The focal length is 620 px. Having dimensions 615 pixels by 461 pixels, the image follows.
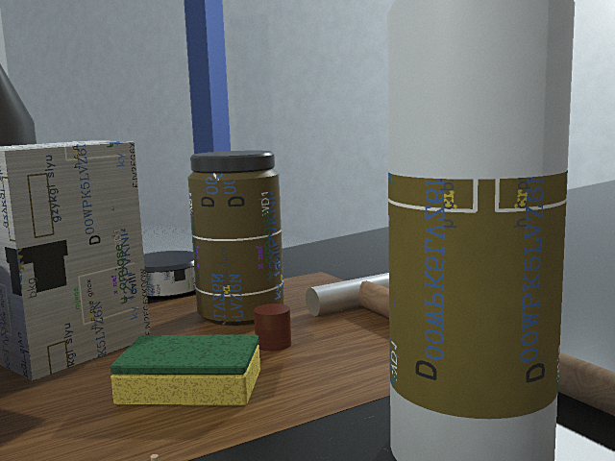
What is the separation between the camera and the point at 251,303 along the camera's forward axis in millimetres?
554

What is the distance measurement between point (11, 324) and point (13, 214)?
0.087 meters

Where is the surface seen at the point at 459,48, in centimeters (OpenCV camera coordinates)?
(6.6, -7.9, 27.0)

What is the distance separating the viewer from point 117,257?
502 mm

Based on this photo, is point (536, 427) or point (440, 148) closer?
point (440, 148)

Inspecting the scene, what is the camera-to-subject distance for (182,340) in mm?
447

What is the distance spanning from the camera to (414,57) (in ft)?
0.931

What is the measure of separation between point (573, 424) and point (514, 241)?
15.4 cm

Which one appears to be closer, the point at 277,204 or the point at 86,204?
the point at 86,204

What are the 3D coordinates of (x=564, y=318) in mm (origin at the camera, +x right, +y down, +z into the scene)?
(228, 78, 552)

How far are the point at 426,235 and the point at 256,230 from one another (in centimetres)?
27.1

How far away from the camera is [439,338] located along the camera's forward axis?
29.8 cm

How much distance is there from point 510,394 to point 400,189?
4.36 inches

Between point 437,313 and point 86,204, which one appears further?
point 86,204

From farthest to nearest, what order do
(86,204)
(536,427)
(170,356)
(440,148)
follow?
(86,204) > (170,356) > (536,427) > (440,148)

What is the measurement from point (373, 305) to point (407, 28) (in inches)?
12.87

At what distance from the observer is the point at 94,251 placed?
1.590ft

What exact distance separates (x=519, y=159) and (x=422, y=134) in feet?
0.145

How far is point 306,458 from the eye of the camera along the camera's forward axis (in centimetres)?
34.3

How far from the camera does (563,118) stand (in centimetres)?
28.6

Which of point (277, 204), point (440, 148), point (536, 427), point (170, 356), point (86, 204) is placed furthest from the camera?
point (277, 204)

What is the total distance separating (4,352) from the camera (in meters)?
0.477

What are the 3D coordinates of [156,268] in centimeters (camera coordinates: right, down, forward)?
(-15.6, 3.9, 64.2)
